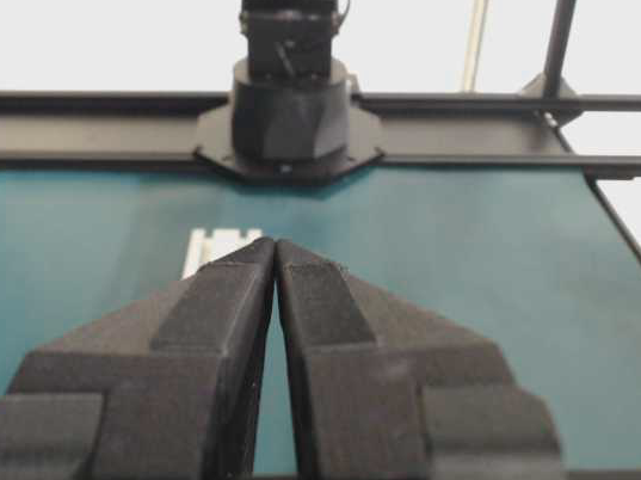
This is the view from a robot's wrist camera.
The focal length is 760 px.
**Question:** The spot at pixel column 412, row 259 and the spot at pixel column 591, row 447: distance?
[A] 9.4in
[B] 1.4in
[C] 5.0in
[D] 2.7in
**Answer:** A

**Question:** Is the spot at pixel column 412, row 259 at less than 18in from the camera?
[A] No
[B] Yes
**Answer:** A

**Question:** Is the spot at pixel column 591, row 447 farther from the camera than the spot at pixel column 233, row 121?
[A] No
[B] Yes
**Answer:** A

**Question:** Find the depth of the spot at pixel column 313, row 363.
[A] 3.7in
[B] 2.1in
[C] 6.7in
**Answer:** A

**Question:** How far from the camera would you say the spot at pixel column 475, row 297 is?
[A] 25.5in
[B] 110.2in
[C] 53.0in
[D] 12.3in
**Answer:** A

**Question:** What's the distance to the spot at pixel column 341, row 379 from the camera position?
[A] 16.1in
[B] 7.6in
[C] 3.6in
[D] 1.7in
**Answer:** C

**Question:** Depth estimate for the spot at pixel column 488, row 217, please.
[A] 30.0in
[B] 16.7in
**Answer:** A

